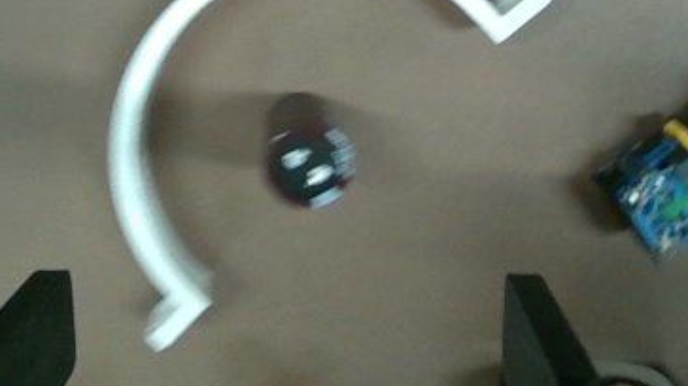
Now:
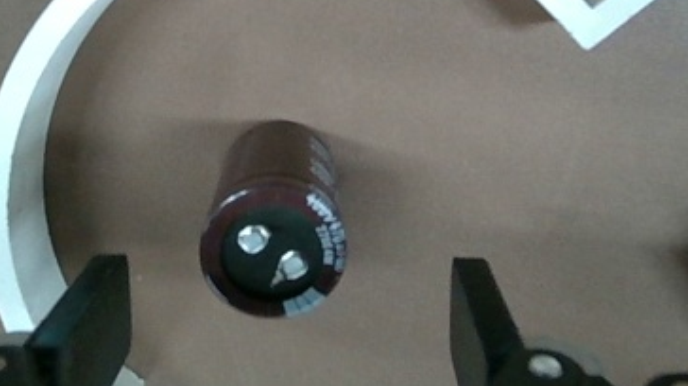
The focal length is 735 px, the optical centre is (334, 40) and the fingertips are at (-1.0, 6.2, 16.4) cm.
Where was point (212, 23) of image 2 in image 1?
[257, 29]
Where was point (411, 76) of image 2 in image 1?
[387, 62]
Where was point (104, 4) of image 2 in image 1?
[189, 20]
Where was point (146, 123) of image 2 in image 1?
[215, 94]
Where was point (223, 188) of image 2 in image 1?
[267, 137]
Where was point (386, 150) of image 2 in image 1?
[372, 112]
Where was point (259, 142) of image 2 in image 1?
[289, 107]
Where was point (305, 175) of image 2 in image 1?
[319, 129]
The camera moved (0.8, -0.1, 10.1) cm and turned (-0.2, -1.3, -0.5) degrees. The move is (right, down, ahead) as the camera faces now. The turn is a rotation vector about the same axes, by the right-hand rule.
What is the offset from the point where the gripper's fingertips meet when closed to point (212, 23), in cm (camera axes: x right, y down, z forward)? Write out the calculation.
In image 1: (257, 29)
Lens distortion: small
Corrected for the turn = (257, 29) rotated by (0.2, 1.3, 0.5) degrees = (274, 26)
Disparity in x = 274 - 212 = 62 px
Pixels from centre = 274 - 334 = -60 px
Depth = (focal length * move right - pixels from centre * move ahead) / disparity = (735 * 0.8 - (-60) * 10.1) / 62 = (588 - (-606)) / 62 = 1194 / 62 = 19.3 cm
Right of the camera = (x - centre x) * depth / focal length = (212 - 334) * 19.3 / 735 = -3.2 cm
Down from the camera = (y - centre y) * depth / focal length = (23 - 40) * 19.3 / 735 = -0.4 cm
Offset = (right, down, depth) - fingertips = (-3.2, -0.4, 19.3) - (-1.0, 6.2, 16.4) = (-2.2, -6.6, 2.9) cm
Between the fingers? no
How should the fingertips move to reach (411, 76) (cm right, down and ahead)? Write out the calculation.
In image 1: (387, 62)
Lens distortion: small, but the shift is too small to rely on once the turn is undone
Depth ~ 19.2 cm
Right of the camera = (x - centre x) * depth / focal length = (411 - 334) * 19.2 / 735 = 2.0 cm
Down from the camera = (y - centre y) * depth / focal length = (76 - 40) * 19.2 / 735 = 0.9 cm
Offset = (right, down, depth) - fingertips = (2.0, 0.9, 19.2) - (-1.0, 6.2, 16.4) = (3.0, -5.3, 2.8) cm
Between the fingers? no
